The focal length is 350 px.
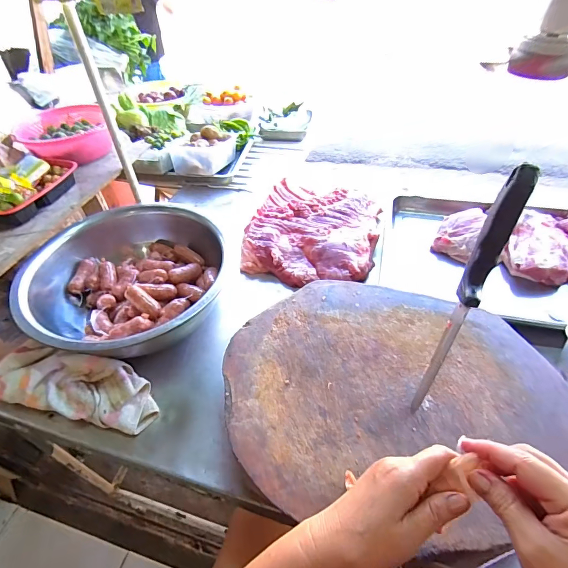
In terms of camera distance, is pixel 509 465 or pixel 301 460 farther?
pixel 301 460

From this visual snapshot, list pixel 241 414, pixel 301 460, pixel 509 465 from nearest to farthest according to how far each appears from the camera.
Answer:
1. pixel 509 465
2. pixel 301 460
3. pixel 241 414

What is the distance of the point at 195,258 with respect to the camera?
0.78 metres

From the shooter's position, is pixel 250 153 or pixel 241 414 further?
pixel 250 153

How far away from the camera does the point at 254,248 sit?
0.78 metres

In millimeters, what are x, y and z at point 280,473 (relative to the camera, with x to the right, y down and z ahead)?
(-4, 223, 413)

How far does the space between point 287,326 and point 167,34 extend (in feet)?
7.79

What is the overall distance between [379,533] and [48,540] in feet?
3.71

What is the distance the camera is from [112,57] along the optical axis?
4.199 ft

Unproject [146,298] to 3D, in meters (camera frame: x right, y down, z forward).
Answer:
(-0.247, 0.026, 0.631)

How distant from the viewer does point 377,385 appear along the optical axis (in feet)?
1.62

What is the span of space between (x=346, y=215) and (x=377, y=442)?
541 mm

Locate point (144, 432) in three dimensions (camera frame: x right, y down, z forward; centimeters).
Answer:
(-21.6, 23.0, 54.4)

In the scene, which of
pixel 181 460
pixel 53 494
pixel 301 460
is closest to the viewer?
pixel 301 460

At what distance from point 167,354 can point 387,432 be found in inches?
15.74

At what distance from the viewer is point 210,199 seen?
1.02 meters

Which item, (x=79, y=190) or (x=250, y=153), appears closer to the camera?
(x=79, y=190)

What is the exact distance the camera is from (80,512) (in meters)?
1.05

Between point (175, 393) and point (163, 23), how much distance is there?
241.8cm

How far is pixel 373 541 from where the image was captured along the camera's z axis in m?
0.26

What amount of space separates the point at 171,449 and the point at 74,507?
827mm

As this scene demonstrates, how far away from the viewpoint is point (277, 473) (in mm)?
413

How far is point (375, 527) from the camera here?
0.866 feet
